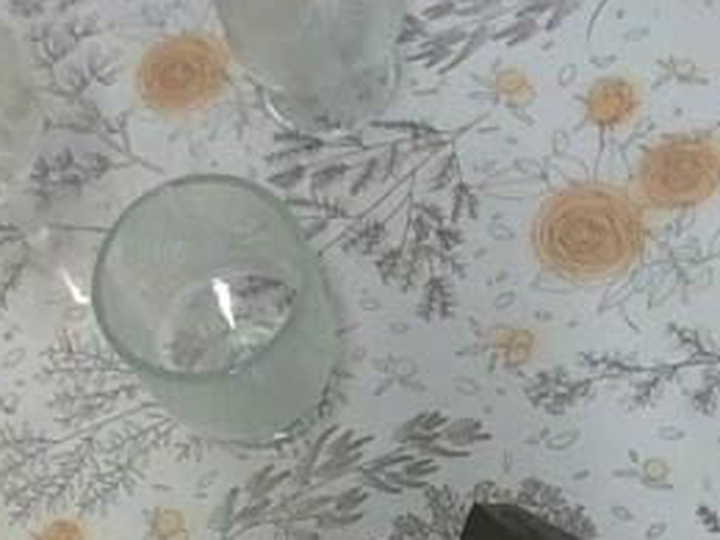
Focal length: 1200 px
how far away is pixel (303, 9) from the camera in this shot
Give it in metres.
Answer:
0.411 m
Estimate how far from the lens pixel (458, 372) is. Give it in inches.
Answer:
18.2 in
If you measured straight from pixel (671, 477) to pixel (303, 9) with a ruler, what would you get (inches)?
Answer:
8.1 in
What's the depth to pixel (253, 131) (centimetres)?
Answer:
51.0 cm
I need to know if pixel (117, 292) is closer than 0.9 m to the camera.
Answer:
yes
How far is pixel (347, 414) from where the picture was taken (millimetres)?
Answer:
459 mm
